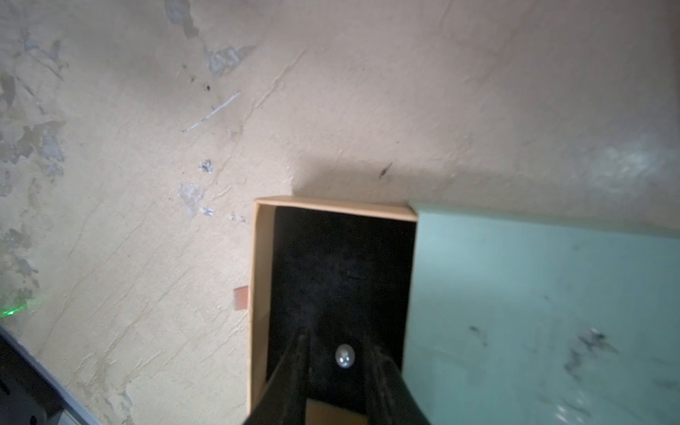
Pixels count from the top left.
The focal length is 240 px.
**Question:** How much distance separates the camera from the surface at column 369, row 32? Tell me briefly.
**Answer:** Around 0.107 metres.

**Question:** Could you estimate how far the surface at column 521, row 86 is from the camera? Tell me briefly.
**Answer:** It's 0.097 metres away.

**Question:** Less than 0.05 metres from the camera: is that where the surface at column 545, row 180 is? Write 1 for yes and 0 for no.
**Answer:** 0

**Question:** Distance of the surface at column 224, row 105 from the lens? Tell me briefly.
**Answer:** Roughly 0.126 metres.

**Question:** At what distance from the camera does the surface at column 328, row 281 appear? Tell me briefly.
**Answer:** Its depth is about 0.115 metres.

